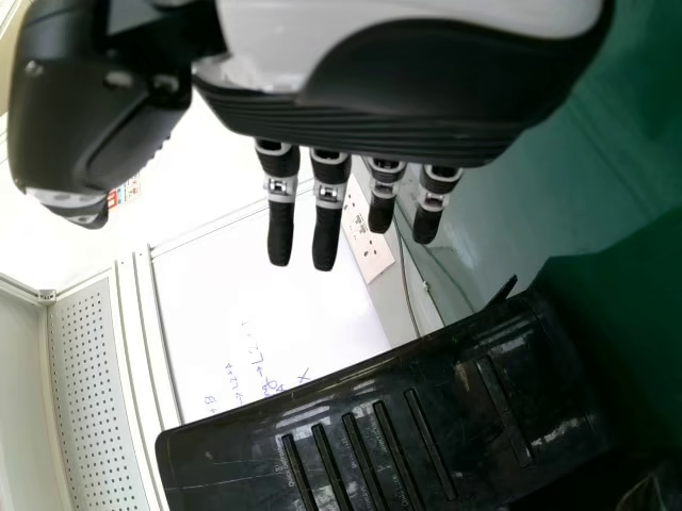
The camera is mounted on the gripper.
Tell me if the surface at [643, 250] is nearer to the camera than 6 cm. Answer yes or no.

No.

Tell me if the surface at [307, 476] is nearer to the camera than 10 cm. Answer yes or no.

No.

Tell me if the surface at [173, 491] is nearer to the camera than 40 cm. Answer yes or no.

Yes.

